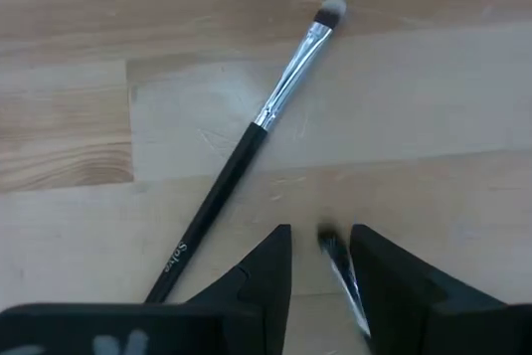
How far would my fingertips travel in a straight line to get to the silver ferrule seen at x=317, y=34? 6.6 cm
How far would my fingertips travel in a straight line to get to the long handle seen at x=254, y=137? 4.0 cm
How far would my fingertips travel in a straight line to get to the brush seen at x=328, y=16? 7.2 cm
